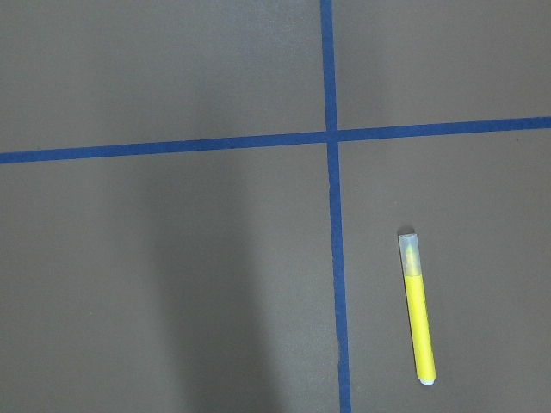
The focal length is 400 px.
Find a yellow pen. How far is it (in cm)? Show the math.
Location: (425, 369)
Opposite edges: (407, 234), (427, 385)
Apparent size = √((427 - 407)² + (385 - 234)²) = 152 px
Physical size ≈ 13.4 cm
Distance from the camera = focal length · physical size / apparent size = 400 · 13.4 / 152 = 35.3 cm
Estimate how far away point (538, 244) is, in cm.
35.0
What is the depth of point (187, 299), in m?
0.367
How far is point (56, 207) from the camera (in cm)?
36.8
